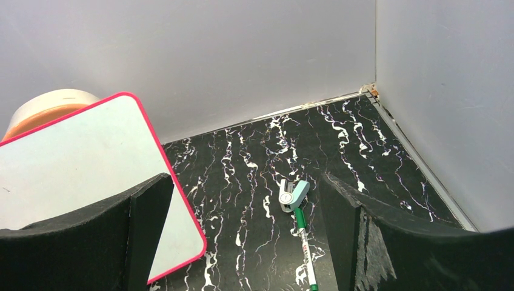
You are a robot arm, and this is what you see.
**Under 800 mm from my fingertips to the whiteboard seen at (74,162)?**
Yes.

